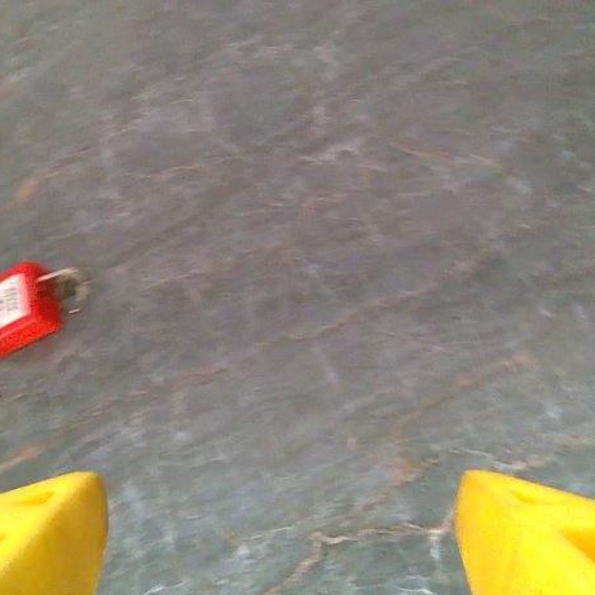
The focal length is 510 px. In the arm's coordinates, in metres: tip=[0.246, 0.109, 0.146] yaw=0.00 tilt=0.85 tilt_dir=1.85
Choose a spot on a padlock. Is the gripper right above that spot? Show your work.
Padlock: at (17, 307)
Spot straight below the gripper: (378, 494)
Gap right in the picture ≈ -0.181 m
Gap up in the picture ≈ 0.095 m
Picture right, in the arm's axes = (cos(yaw), sin(yaw)) = (cos(0.00), sin(0.00)) = (1.000, 0.000)
Picture up, in the arm's axes = (-sin(yaw), cos(yaw)) = (0.000, 1.000)
Move = gap right * picture right + gap up * picture up = -0.181 * (1.000, 0.000) + 0.095 * (0.000, 1.000) = (-0.181, 0.095) m
New position = tip + move = (0.246, 0.109) + (-0.181, 0.095) = (0.065, 0.204) m
Length of the move = sqrt((-0.181)^2 + 0.095^2) = 0.204 m
Lined up (within 0.02 m)? 0.204 >= 0.02, so no
